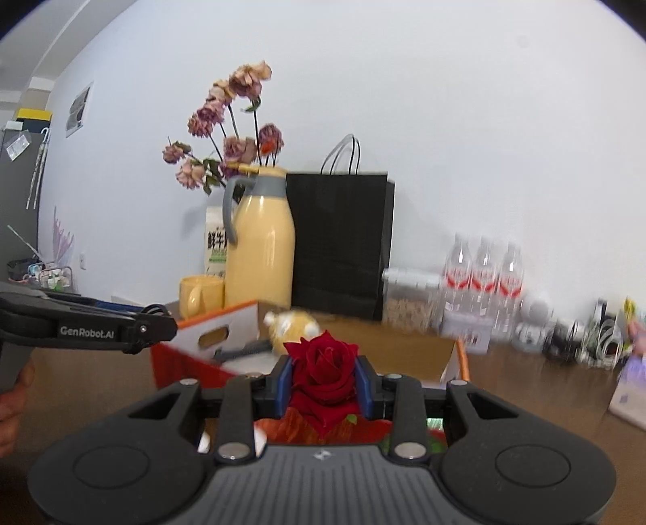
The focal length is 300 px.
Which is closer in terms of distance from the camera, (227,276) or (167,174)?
(227,276)

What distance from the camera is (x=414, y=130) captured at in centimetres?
62.6

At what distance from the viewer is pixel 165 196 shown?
953 millimetres

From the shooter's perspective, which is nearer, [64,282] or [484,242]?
[484,242]

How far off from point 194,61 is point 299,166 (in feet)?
2.310

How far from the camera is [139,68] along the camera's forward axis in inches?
36.92

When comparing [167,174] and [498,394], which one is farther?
[167,174]

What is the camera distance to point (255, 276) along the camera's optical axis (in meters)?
0.555

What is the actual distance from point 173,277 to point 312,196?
0.640 meters

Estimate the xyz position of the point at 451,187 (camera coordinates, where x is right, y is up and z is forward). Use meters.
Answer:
(0.296, 0.242, 0.620)

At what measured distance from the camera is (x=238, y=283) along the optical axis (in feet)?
1.842

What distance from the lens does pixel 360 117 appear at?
668mm

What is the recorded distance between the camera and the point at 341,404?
0.408ft

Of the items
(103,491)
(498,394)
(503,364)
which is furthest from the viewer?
(503,364)

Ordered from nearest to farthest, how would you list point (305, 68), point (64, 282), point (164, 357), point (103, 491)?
point (103, 491) < point (164, 357) < point (305, 68) < point (64, 282)

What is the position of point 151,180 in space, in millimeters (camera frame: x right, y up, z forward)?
(-670, 433, 973)

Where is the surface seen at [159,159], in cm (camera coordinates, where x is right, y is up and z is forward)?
(-62.5, 50.5, 94.4)

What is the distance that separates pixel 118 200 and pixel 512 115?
58.08 inches

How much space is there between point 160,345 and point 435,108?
29.11 inches

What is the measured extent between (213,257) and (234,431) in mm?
668

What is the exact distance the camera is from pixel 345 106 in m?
0.675

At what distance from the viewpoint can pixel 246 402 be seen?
79 mm

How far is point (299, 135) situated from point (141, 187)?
72.0 centimetres
